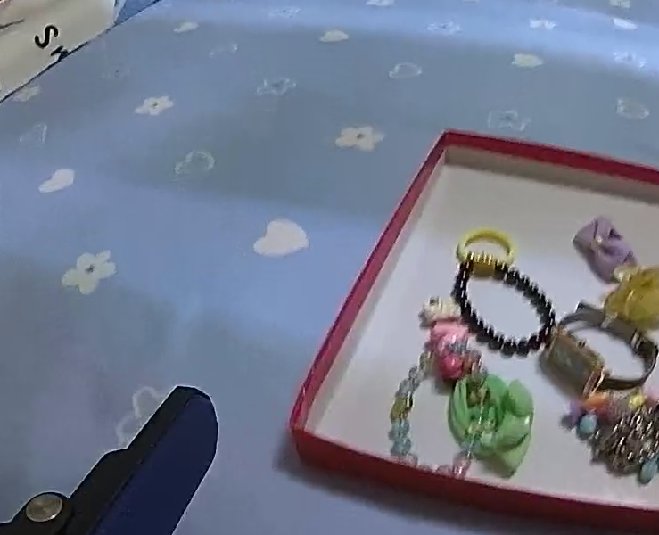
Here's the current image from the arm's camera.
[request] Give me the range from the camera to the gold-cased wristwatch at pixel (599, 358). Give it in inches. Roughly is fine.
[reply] 11 in or so.
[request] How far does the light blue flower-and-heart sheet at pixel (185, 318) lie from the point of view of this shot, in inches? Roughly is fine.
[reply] Close to 14 in.
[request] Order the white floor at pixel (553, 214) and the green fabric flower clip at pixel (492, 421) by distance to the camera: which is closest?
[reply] Going with the green fabric flower clip.
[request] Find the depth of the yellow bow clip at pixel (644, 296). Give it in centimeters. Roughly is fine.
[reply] Looks like 30 cm.
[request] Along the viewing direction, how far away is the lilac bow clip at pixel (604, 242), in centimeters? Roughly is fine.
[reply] Around 35 cm.
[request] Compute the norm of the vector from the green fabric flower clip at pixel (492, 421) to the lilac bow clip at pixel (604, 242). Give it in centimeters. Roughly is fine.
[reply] Straight line: 17 cm.
